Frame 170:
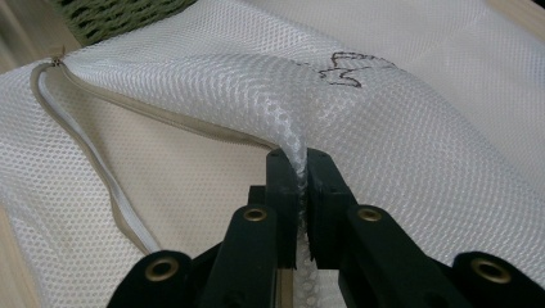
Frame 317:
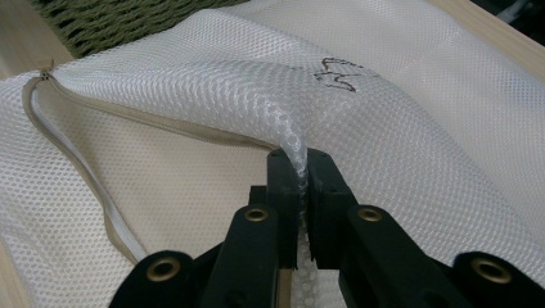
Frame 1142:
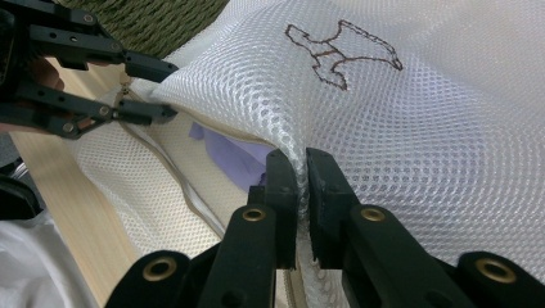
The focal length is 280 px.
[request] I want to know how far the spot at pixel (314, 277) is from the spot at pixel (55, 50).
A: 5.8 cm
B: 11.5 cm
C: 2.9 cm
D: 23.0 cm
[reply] D
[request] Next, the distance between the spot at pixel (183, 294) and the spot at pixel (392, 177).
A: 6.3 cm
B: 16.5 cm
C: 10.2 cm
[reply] C
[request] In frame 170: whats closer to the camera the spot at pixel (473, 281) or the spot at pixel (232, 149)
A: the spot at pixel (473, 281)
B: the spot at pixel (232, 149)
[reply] A
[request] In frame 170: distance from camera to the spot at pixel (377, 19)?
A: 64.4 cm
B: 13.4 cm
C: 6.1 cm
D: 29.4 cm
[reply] D
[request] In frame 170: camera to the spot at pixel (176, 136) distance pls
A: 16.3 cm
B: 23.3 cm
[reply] B
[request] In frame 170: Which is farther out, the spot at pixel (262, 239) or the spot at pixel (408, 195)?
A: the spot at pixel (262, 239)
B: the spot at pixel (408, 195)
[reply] B
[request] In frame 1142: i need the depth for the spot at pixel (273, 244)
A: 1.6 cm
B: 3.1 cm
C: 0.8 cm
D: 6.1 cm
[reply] D
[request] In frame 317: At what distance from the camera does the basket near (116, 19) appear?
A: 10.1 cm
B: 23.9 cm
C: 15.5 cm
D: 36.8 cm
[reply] B
